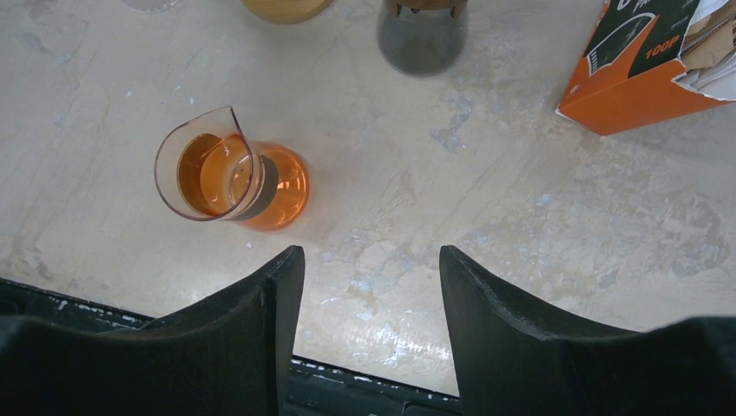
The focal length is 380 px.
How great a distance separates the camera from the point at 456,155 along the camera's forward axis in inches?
14.76

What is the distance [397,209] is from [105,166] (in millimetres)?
316

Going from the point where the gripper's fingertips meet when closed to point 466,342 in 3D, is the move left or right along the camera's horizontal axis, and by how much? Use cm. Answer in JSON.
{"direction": "right", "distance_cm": 2.8}

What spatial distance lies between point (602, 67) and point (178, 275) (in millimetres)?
447

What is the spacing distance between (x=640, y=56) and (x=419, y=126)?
0.185 meters

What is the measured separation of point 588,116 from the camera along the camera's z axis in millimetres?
345

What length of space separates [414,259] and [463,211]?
0.068 meters

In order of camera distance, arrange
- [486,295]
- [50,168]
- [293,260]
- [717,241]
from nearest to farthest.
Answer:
[486,295], [293,260], [717,241], [50,168]

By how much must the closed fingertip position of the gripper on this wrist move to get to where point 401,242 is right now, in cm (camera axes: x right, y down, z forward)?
(2.8, 1.3, 22.6)

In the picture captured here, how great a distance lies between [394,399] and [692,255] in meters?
0.317

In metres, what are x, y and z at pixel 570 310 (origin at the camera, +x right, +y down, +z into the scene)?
(0.189, 0.093, 0.361)

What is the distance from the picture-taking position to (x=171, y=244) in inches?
15.45

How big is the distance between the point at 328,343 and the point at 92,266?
0.266 m

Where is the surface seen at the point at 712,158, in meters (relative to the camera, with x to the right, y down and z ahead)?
(0.323, -0.054, 0.357)

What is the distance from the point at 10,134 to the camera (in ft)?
1.347

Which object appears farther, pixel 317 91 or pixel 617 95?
pixel 317 91

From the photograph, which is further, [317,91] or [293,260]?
[317,91]

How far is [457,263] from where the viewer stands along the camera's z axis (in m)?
0.119

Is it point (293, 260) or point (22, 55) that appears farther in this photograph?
point (22, 55)

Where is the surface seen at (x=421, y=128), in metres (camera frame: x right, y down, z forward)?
(0.046, -0.086, 0.379)

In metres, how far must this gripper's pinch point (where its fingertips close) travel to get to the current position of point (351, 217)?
0.232

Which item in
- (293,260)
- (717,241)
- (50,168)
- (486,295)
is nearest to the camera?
(486,295)

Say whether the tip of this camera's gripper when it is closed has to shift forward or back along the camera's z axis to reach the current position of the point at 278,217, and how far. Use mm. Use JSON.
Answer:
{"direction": "forward", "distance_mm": 201}

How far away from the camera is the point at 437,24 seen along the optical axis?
0.349 meters

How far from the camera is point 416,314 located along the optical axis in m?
0.372

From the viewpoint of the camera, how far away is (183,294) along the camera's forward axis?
39.0cm

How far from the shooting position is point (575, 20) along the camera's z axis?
0.372m
